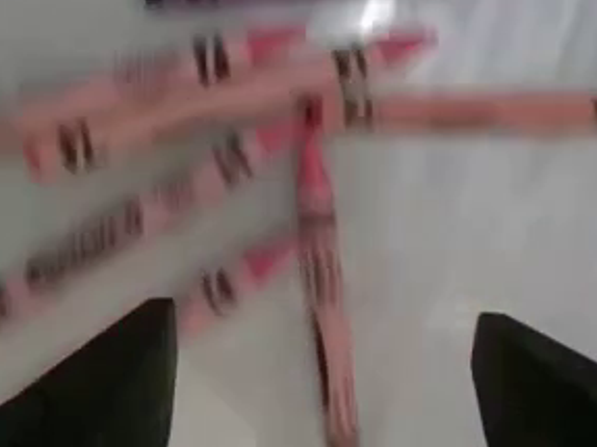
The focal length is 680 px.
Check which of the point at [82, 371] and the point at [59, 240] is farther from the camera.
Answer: The point at [59, 240].
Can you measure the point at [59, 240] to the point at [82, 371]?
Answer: 0.066 metres.
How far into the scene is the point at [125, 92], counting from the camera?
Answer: 0.135 metres.
